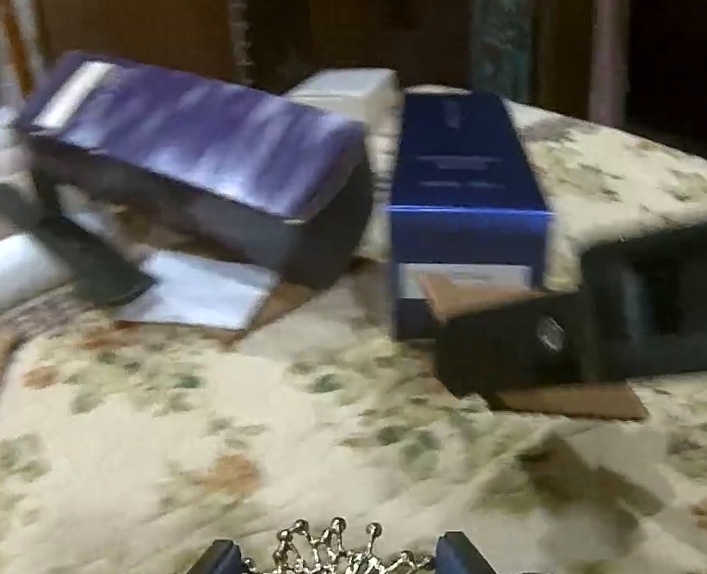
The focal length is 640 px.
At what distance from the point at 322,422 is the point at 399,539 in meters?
0.056

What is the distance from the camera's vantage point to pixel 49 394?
0.240m

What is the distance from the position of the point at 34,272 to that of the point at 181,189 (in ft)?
0.318

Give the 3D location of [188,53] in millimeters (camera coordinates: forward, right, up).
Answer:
(920, -245, 365)

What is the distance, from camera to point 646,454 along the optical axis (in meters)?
0.195

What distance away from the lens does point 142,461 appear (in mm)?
206

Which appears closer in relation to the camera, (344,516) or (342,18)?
(344,516)

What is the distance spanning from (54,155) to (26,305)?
0.261ft

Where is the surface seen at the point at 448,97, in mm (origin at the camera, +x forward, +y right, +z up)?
(344, 52, 106)

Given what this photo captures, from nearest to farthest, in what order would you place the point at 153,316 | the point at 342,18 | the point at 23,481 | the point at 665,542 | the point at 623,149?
the point at 665,542, the point at 23,481, the point at 153,316, the point at 623,149, the point at 342,18

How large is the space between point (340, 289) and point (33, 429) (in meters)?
0.145

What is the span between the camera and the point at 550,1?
113.9 cm

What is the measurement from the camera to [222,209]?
0.259 metres

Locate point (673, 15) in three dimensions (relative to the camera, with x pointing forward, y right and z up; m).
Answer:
(2.343, 1.347, 1.220)

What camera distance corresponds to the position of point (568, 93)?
1282mm

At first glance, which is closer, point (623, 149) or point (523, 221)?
point (523, 221)

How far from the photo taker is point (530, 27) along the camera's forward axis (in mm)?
1135

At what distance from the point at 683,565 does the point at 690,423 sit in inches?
2.52

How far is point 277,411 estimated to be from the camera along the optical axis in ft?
0.735

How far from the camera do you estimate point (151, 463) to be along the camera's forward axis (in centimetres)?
20.5

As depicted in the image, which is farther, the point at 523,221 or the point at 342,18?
the point at 342,18

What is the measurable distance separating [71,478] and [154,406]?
4.2 cm

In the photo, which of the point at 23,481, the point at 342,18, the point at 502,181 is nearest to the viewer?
the point at 23,481
